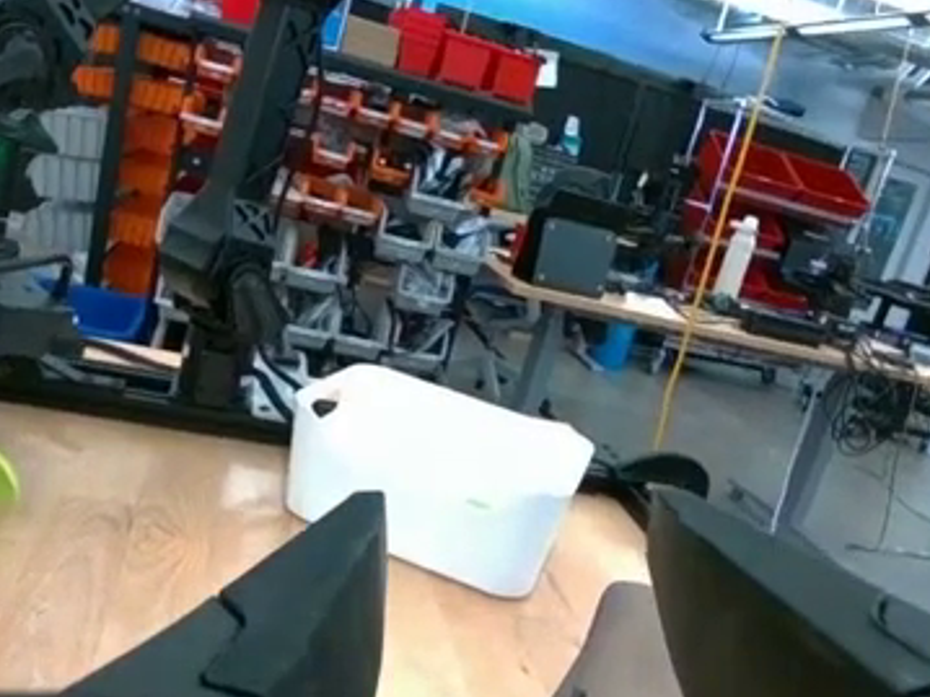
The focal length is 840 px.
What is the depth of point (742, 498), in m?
3.256
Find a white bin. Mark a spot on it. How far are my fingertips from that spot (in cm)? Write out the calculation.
Where the fingertips would meet: pixel (517, 523), depth: about 10.9 cm
White bin: pixel (472, 467), depth: about 64.6 cm
Ahead = object depth - fingertip depth = 64.6 - 10.9 = 53.7 cm
Right of the fingertips: about 1.7 cm
Down from the fingertips: about 4.9 cm
Straight-line distance = sqrt(ahead^2 + right^2 + down^2) = sqrt(53.7^2 + 1.7^2 + 4.9^2) = 53.9 cm
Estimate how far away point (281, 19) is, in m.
0.585
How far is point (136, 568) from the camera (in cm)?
46.7
